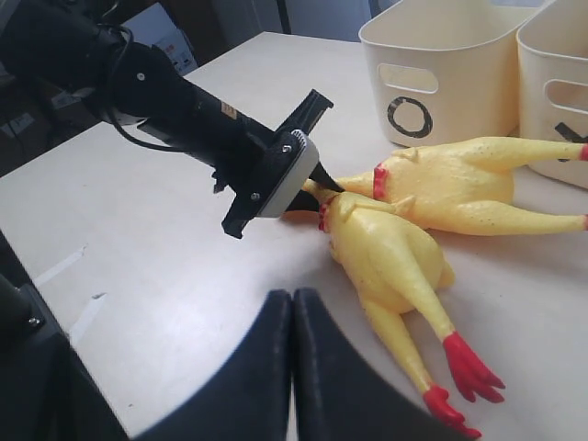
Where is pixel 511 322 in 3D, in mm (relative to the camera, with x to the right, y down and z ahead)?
(176, 98, 367)

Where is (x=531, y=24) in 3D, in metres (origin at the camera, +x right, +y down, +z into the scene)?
(0.233, -0.173, 0.447)

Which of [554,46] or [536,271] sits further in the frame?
[554,46]

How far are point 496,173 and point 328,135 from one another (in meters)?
0.30

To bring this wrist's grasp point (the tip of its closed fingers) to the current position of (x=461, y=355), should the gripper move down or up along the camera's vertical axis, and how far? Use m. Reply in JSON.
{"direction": "down", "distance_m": 0.066}

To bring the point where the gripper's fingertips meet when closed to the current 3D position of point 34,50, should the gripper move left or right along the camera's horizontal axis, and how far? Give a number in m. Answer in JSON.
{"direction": "left", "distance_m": 0.165}

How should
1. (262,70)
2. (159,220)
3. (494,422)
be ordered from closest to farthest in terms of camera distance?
(494,422), (159,220), (262,70)

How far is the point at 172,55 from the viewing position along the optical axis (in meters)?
1.76

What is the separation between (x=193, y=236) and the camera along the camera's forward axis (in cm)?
56.6

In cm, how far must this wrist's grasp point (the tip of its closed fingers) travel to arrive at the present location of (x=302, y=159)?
24.6

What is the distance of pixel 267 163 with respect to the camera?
1.216 ft

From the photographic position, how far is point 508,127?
1.752 feet

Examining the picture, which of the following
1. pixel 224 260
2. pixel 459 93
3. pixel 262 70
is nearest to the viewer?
pixel 459 93

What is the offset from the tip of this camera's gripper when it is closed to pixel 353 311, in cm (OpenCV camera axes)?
(5.6, 6.9, 29.5)

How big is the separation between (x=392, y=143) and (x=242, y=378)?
1.840 feet

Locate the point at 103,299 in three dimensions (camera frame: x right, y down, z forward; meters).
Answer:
(-0.216, 0.111, 0.521)

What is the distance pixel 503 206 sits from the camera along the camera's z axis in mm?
396

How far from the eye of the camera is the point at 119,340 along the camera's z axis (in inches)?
18.29

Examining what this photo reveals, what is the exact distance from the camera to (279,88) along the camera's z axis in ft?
2.78

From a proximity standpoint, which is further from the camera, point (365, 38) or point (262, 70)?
point (262, 70)

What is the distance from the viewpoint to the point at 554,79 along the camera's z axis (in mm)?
401

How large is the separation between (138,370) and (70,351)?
0.319 feet

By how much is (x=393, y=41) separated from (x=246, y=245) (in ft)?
1.08

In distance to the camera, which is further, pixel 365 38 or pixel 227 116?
pixel 365 38

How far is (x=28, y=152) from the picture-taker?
1884 millimetres

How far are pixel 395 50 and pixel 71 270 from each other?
1.550 ft

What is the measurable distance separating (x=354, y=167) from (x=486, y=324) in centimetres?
27.2
